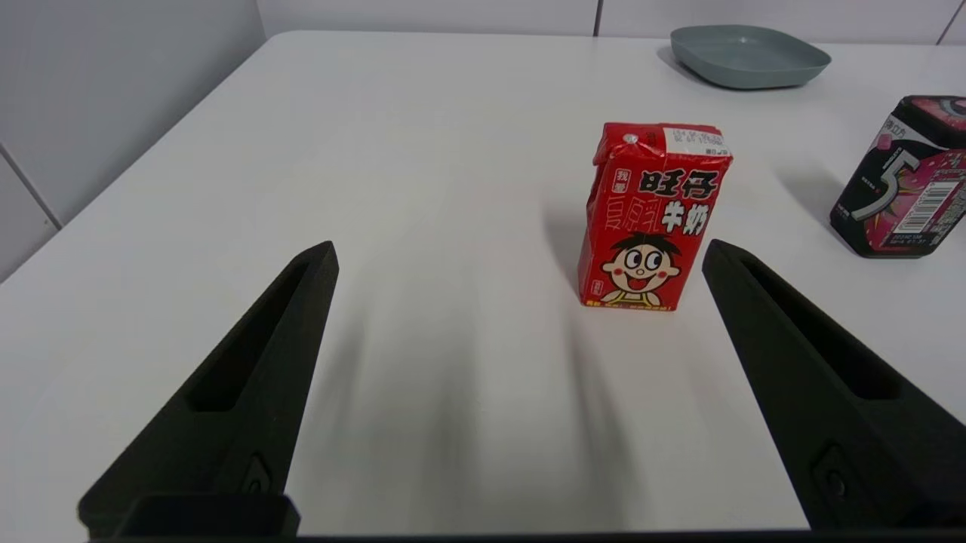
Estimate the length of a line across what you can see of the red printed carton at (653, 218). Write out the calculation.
Real size ≈ 8.9 cm
Opposite edges: (640, 309), (668, 123)
Size in the image = √((668 - 640)² + (309 - 123)²) = 188 px
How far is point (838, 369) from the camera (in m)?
0.083
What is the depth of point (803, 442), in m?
0.083
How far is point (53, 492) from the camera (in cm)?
17.1
